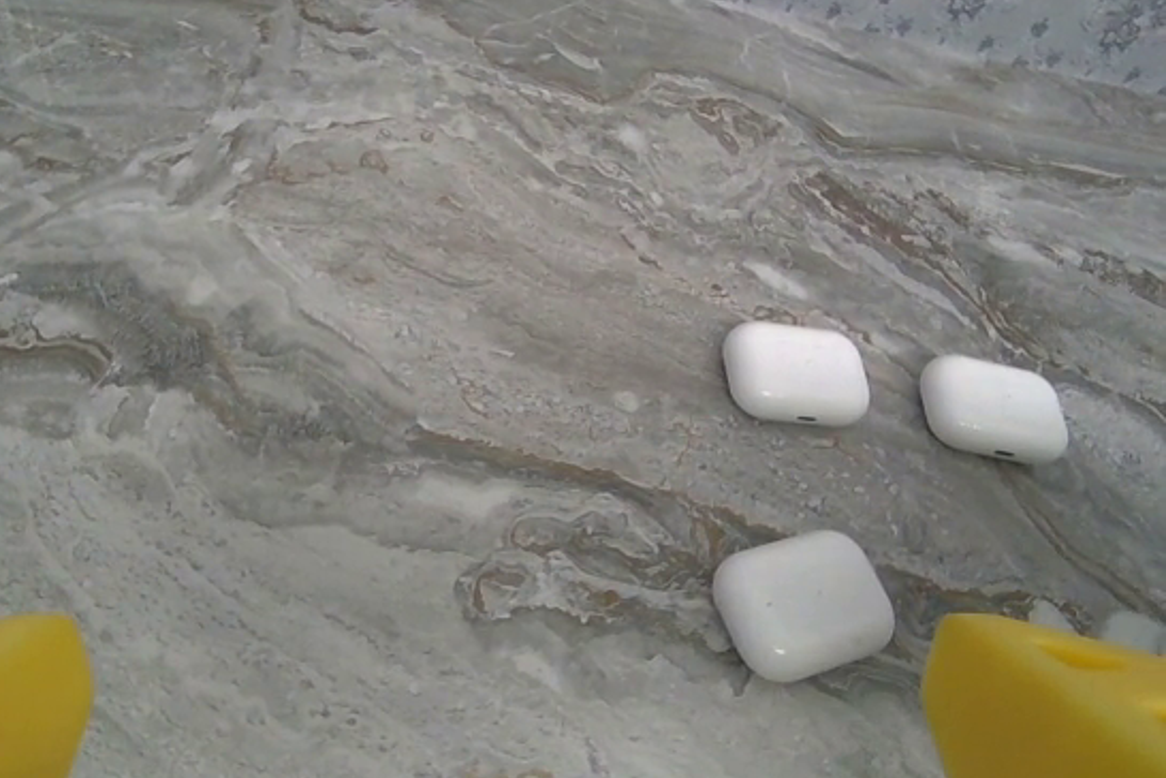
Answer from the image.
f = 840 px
From end to end, how long is the white charging case at (804, 377)?
1. 180 mm
2. 59 mm
3. 86 mm
4. 125 mm
2
I'd like the distance from the camera to the white charging case at (804, 377).
1. 511 mm
2. 341 mm
2
